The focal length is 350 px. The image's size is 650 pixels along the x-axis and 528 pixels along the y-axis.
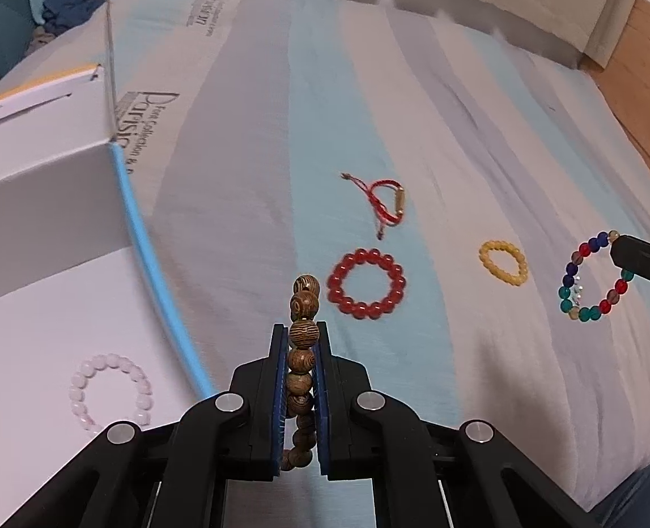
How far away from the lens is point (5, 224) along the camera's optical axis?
19.1cm

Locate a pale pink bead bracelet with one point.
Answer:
[80,384]

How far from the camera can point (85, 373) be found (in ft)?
0.723

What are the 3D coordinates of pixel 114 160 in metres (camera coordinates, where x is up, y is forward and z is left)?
(0.073, 0.206, 0.147)

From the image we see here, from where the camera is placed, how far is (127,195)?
0.614 feet

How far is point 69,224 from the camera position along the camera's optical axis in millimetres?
236

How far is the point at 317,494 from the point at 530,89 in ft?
3.722

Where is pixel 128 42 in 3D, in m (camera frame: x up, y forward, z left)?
(0.517, 0.595, 0.447)

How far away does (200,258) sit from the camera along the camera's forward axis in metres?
0.308

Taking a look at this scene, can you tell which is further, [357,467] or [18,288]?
[18,288]

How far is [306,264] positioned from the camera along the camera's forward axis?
0.327 m

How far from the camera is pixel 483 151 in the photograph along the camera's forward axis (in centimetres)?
54.2

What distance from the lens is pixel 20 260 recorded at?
8.73 inches

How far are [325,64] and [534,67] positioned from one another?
0.871 metres

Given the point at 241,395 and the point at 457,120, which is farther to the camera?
the point at 457,120

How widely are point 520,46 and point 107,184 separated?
152.6 centimetres

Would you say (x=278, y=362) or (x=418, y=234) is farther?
(x=418, y=234)

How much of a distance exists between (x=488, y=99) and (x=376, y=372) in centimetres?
73.1

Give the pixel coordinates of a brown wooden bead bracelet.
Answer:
(305, 294)
